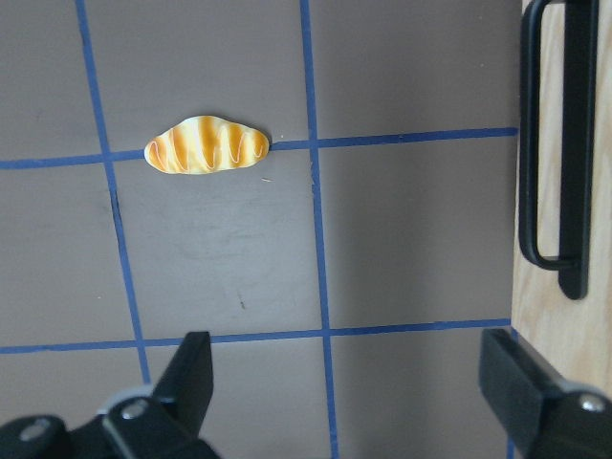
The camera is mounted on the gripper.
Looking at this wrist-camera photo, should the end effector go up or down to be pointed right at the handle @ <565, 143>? up
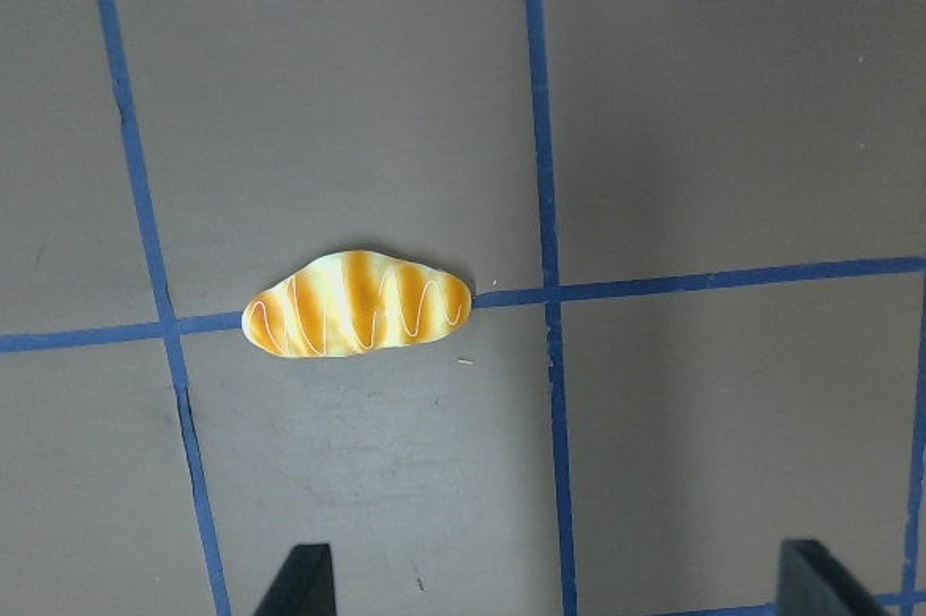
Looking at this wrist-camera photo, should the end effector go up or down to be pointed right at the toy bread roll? up
